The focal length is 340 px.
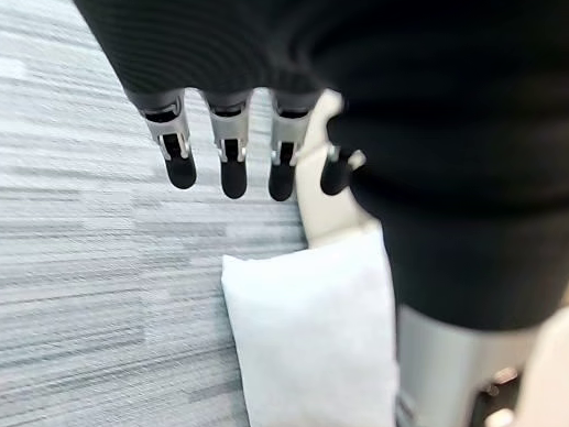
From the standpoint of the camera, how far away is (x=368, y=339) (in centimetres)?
46.0

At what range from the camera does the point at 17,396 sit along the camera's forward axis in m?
0.469

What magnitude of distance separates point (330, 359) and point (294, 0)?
0.519m

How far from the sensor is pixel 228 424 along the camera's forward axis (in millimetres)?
586

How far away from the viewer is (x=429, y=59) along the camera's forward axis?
46 millimetres

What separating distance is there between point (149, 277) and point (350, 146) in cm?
61.2

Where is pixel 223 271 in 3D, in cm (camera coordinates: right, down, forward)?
(-11.9, 11.4, 66.7)

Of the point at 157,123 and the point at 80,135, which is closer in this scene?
the point at 157,123

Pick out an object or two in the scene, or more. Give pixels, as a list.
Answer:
- white cushion (313, 349)

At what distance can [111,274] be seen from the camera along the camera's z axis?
22.92 inches

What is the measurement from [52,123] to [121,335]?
383 millimetres

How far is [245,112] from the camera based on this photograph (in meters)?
0.153

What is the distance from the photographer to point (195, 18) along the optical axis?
0.066 meters

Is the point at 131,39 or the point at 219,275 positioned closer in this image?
the point at 131,39

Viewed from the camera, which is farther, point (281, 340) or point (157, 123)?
point (281, 340)

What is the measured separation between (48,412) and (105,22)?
1.999ft

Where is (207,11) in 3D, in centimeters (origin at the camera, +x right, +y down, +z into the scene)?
(-1.3, -3.5, 6.4)

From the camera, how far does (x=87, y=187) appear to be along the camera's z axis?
611 millimetres
